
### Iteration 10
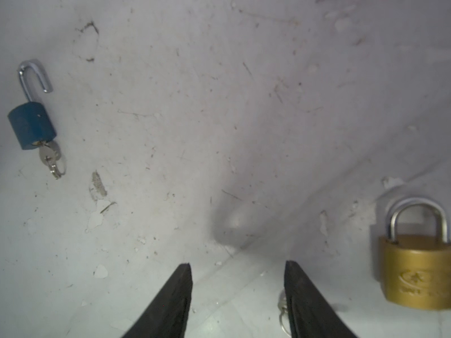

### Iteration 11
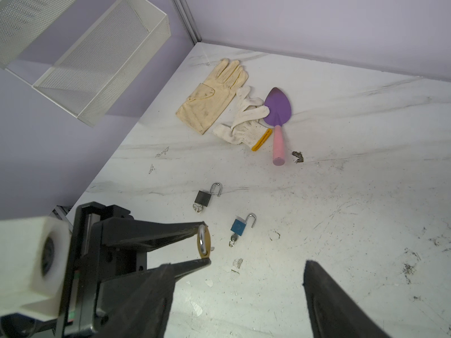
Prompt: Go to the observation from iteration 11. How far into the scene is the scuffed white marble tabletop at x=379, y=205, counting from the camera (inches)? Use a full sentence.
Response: The distance between the camera and the scuffed white marble tabletop at x=379, y=205 comes out to 13.1 in.

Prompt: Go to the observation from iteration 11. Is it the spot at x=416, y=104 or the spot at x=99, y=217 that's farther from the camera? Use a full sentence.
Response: Ranking the spot at x=416, y=104 and the spot at x=99, y=217 by depth, the farther comes out as the spot at x=416, y=104.

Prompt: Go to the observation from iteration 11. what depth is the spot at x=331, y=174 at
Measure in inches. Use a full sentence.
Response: The camera is separated from the spot at x=331, y=174 by 15.0 in.

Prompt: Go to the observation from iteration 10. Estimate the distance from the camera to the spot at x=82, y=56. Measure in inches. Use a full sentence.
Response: The spot at x=82, y=56 appears at a camera distance of 4.8 in.

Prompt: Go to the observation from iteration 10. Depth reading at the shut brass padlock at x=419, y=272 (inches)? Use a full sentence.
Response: Relative to the camera, the shut brass padlock at x=419, y=272 sits at a depth of 2.8 in.

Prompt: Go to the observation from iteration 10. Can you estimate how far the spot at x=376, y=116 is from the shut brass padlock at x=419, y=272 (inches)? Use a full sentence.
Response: Measured in 3D, the distance from the shut brass padlock at x=419, y=272 to the spot at x=376, y=116 is 2.3 in.

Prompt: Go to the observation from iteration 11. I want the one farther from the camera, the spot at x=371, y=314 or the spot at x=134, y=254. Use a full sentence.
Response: Between the spot at x=134, y=254 and the spot at x=371, y=314, the one that lies farther from the camera is the spot at x=371, y=314.

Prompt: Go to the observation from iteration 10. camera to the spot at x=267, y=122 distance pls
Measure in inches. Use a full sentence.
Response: The image puts the spot at x=267, y=122 at a depth of 3.5 in.

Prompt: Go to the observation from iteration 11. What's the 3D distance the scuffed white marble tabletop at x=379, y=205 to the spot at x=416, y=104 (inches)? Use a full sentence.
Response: A string stretched from the scuffed white marble tabletop at x=379, y=205 to the spot at x=416, y=104 would measure 9.0 in.

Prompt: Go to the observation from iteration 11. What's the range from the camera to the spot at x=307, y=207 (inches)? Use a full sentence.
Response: The camera is separated from the spot at x=307, y=207 by 14.7 in.

